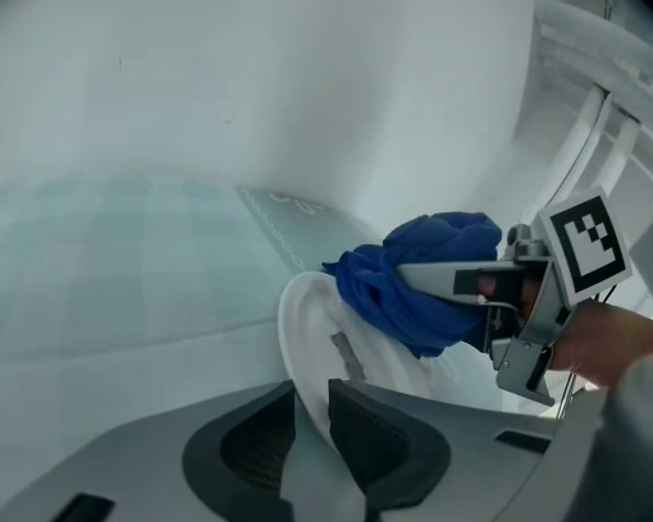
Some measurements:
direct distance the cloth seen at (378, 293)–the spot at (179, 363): 0.159 m
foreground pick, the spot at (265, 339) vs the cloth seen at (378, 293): the spot at (265, 339)
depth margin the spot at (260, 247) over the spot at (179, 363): 0.135 m
